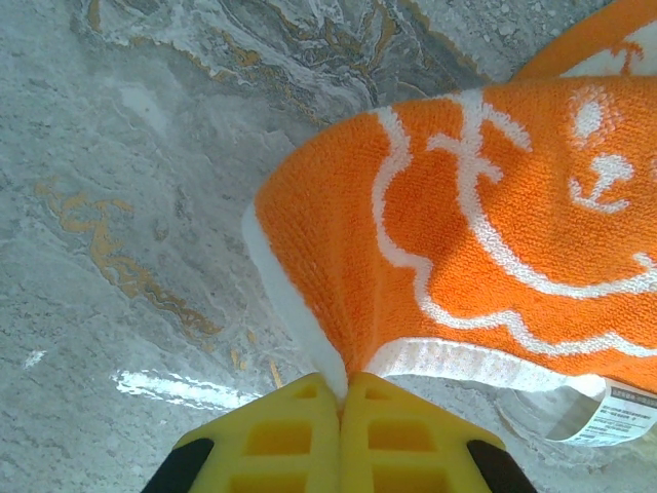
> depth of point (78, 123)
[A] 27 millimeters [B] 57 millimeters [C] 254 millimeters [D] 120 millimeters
[D] 120 millimeters
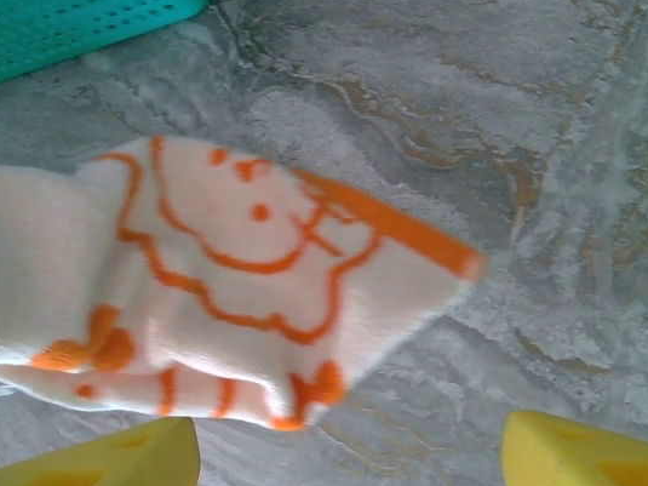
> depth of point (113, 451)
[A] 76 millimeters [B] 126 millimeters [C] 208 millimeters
[A] 76 millimeters
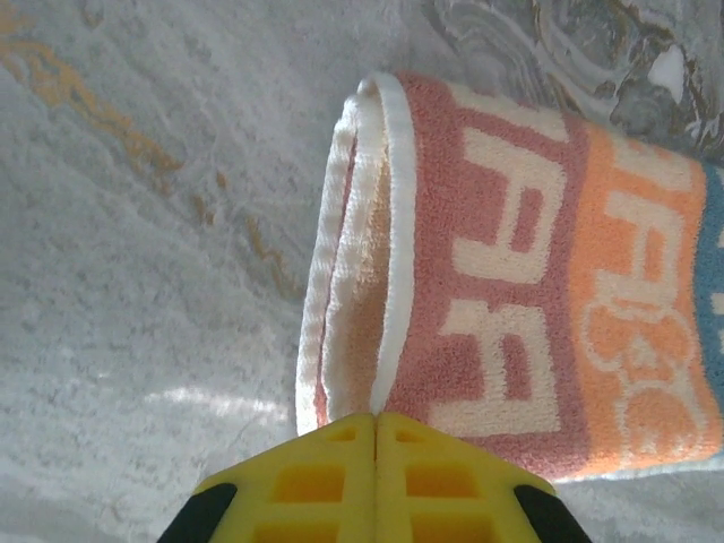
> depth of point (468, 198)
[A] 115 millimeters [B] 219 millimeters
[A] 115 millimeters
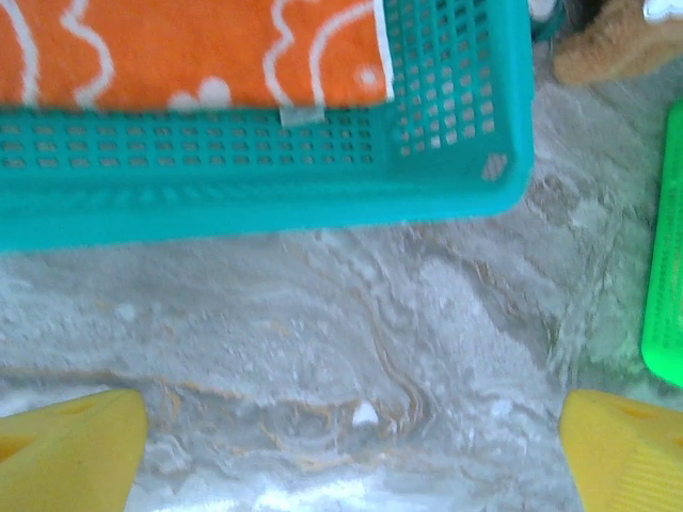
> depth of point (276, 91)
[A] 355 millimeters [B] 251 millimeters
[B] 251 millimeters
